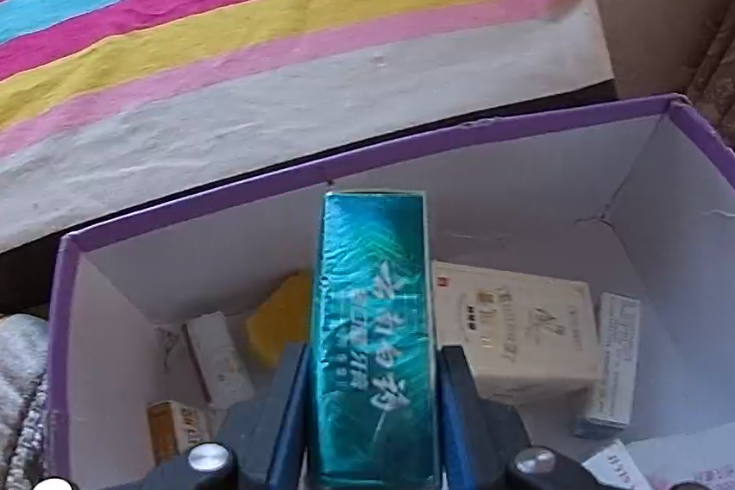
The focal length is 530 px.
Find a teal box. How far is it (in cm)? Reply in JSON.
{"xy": [374, 439], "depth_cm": 9.8}
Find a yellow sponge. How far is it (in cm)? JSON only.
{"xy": [279, 323], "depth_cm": 25.7}
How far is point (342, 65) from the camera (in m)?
0.249
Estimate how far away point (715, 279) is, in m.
0.241
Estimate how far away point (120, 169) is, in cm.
21.4
